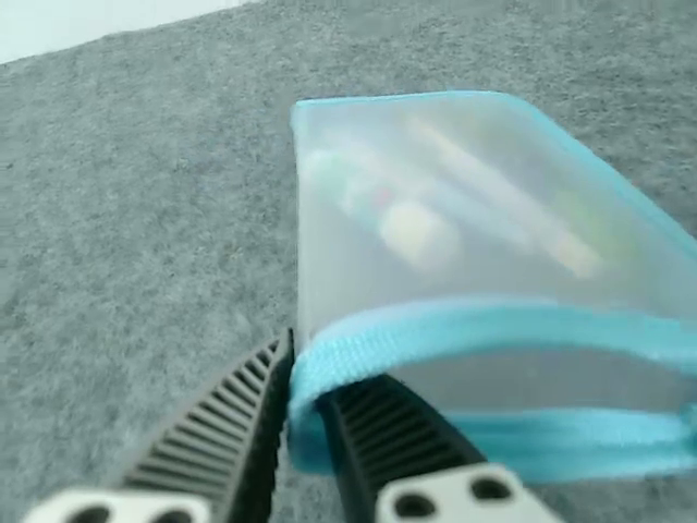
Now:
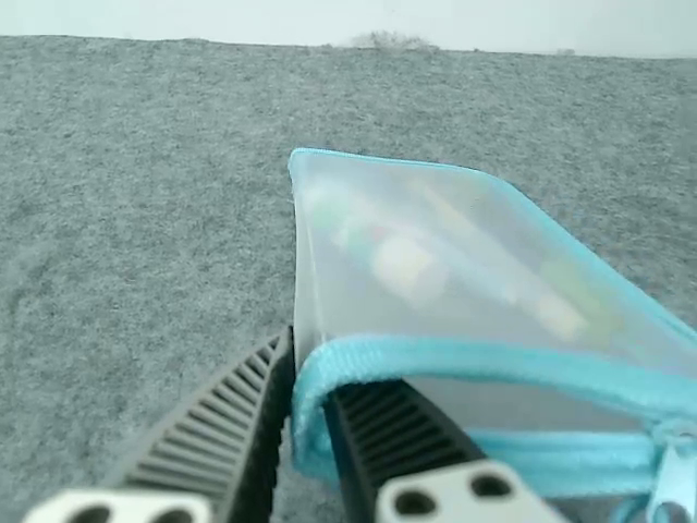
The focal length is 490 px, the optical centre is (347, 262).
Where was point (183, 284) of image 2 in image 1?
[150, 283]
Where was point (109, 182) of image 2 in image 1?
[59, 201]
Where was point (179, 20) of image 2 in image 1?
[92, 19]
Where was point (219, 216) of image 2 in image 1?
[172, 206]
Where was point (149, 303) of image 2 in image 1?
[121, 309]
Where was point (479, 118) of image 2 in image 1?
[418, 35]
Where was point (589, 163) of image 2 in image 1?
[541, 52]
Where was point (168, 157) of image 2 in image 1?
[111, 161]
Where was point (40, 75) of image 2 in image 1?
out of view
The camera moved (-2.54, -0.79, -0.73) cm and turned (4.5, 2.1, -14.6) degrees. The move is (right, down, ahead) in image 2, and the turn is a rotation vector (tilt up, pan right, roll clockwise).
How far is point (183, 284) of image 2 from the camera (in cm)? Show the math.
In image 1: (150, 283)
Lens distortion: small
Corrected for the turn = (150, 283) rotated by (-4.5, -2.1, 14.6) degrees = (125, 268)
Shift in x = 125 - 183 = -58 px
Pixels from centre = 125 - 347 = -222 px
Depth = (focal length * move right - pixels from centre * move ahead) / shift = (490 * (-2.54) - (-222) * (-0.73)) / (-58) = (-1244.6 - 162.06) / (-58) = -1406.66 / (-58) = 24.3 cm
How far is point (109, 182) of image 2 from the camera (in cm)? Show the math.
In image 1: (59, 201)
Lens distortion: small
Corrected for the turn = (59, 201) rotated by (-4.5, -2.1, 14.6) degrees = (59, 165)
Shift in x = 59 - 109 = -50 px
Pixels from centre = 59 - 347 = -288 px
Depth = (focal length * move right - pixels from centre * move ahead) / shift = (490 * (-2.54) - (-288) * (-0.73)) / (-50) = (-1244.6 - 210.24) / (-50) = -1454.84 / (-50) = 29.1 cm
